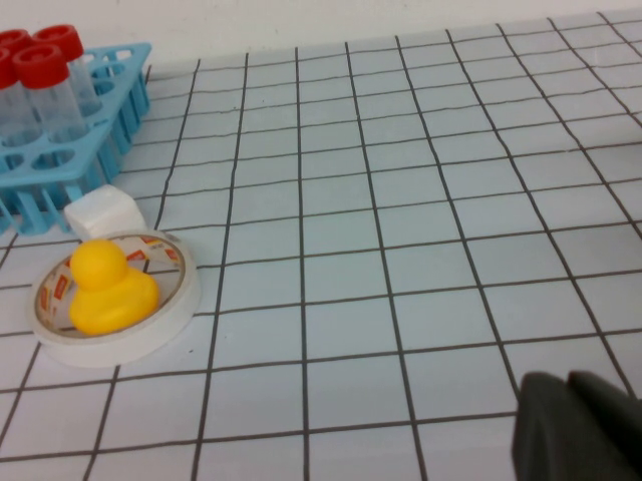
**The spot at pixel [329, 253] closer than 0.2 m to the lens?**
No.

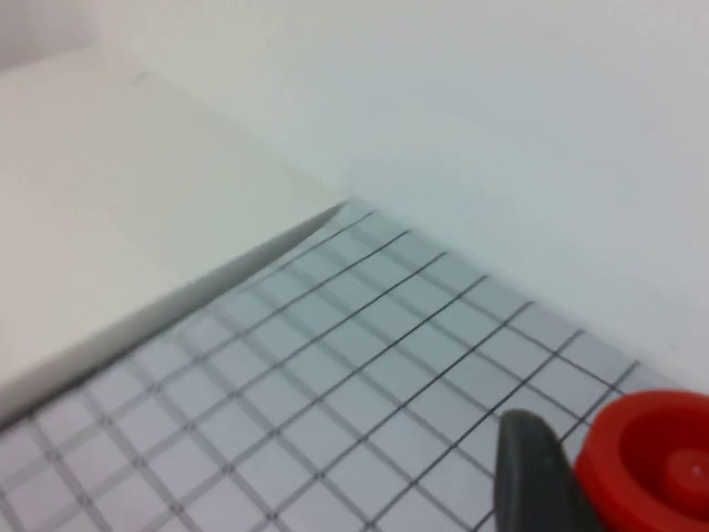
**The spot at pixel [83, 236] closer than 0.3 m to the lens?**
No.

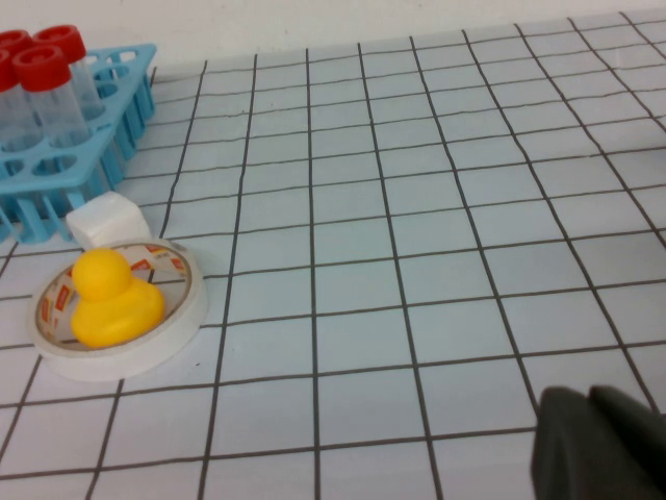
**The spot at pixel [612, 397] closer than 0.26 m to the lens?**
Yes.

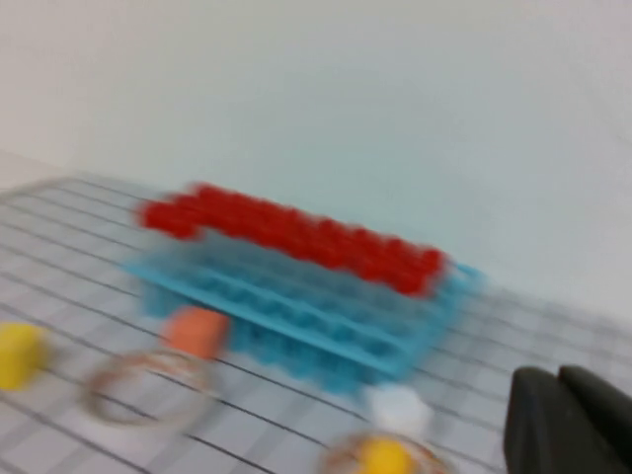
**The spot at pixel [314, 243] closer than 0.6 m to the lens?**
Yes.

